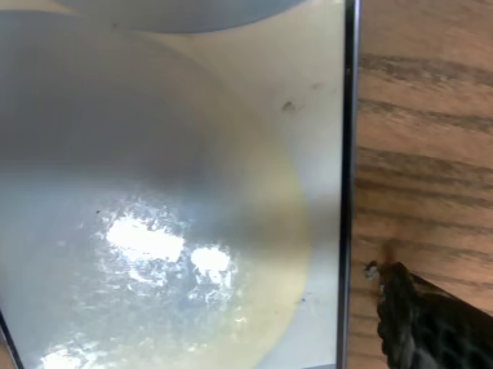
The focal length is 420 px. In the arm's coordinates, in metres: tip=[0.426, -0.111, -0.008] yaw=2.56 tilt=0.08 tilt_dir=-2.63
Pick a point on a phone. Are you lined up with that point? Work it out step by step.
Phone: pixel (121, 44)
Going straight down, the gripper lands at: (189, 291)
Offset right in the picture ~ -0.012 m
Offset up in the picture ~ 0.054 m
Picture right, in the arm's axes = (cos(yaw), sin(yaw)) = (cos(2.56), sin(2.56)) = (-0.836, 0.549)
Picture up, in the arm's axes = (-sin(yaw), cos(yaw)) = (-0.549, -0.836)
Move = offset right * picture right + offset up * picture up = -0.012 * (-0.836, 0.549) + 0.054 * (-0.549, -0.836) = (-0.020, -0.052) m
Goal = tip + move = (0.426, -0.111) + (-0.020, -0.052) = (0.406, -0.163) m
Length of the move = sqrt((-0.020)**2 + (-0.052)**2) = 0.056 m
Lined up (within 0.02 m)? 0.056 >= 0.02, so no
